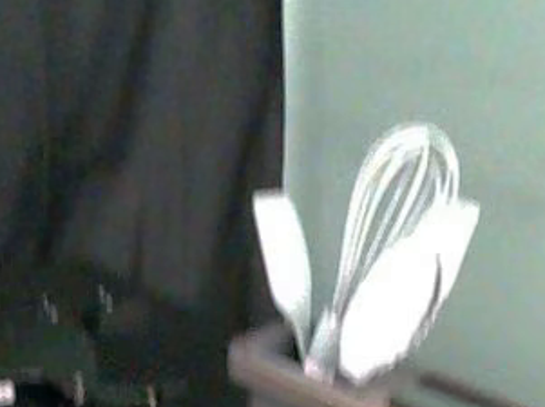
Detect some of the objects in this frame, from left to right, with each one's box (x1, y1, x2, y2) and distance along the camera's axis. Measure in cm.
1. white spatula: [253, 190, 311, 360]; 36.2 cm
2. white spatula: [415, 197, 480, 347]; 33.7 cm

